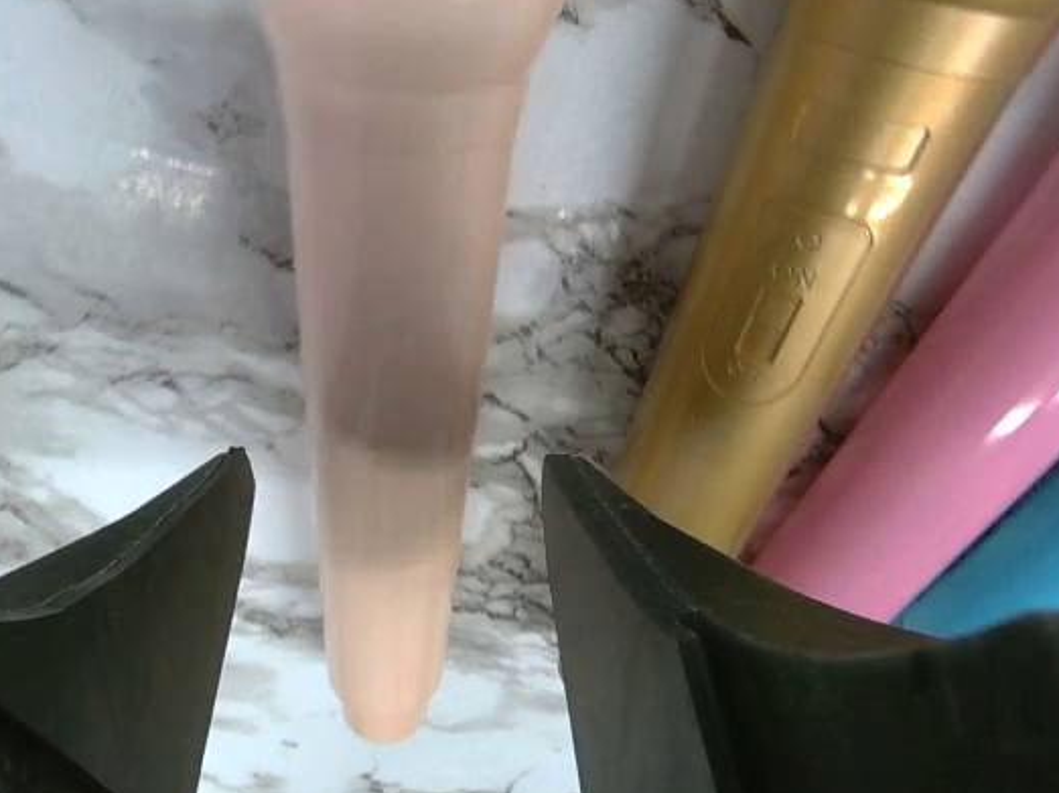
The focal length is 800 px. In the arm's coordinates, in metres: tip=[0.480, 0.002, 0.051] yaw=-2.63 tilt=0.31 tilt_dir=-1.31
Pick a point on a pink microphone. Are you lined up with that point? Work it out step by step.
Pink microphone: at (980, 410)
Where the gripper would land: (402, 453)
Error right in the picture: about 0.111 m
Error up in the picture: about 0.008 m
Picture right, in the arm's axes = (cos(yaw), sin(yaw)) = (cos(-2.63), sin(-2.63)) = (-0.872, -0.490)
Picture up, in the arm's axes = (-sin(yaw), cos(yaw)) = (0.490, -0.872)
Move = error right * picture right + error up * picture up = 0.111 * (-0.872, -0.490) + 0.008 * (0.490, -0.872) = (-0.093, -0.061) m
New position = tip + move = (0.480, 0.002) + (-0.093, -0.061) = (0.387, -0.059) m
Distance to move = sqrt((-0.093)^2 + (-0.061)^2) = 0.111 m
Lined up (within 0.02 m)? 0.111 >= 0.02, so no
